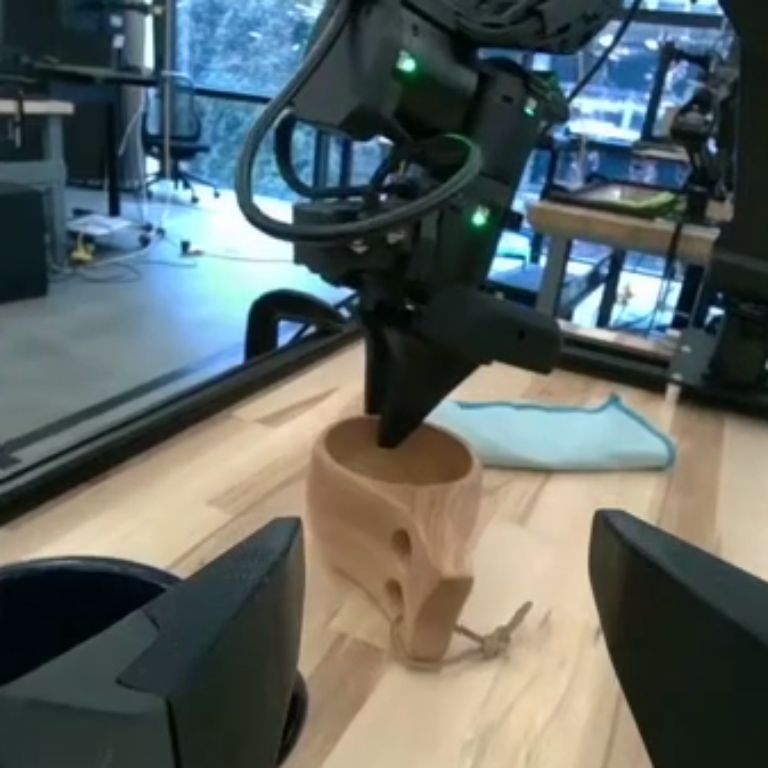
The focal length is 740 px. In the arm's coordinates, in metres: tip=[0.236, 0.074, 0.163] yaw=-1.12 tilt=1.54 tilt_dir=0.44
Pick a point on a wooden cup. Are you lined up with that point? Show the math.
Wooden cup: at (393, 497)
Going straight down, the gripper lands: below the picture
Error right in the picture ≈ 0.012 m
Error up in the picture ≈ 0.212 m
Picture right, in the arm's axes = (cos(yaw), sin(yaw)) = (cos(-1.12), sin(-1.12)) = (0.436, -0.900)
Picture up, in the arm's axes = (-sin(yaw), cos(yaw)) = (0.900, 0.436)
Move = error right * picture right + error up * picture up = 0.012 * (0.436, -0.900) + 0.212 * (0.900, 0.436) = (0.196, 0.082) m
Goal = tip + move = (0.236, 0.074) + (0.196, 0.082) = (0.432, 0.156) m
Length of the move = sqrt(0.196^2 + 0.082^2) = 0.212 m
Lined up (within 0.02 m)? 0.212 >= 0.02, so no
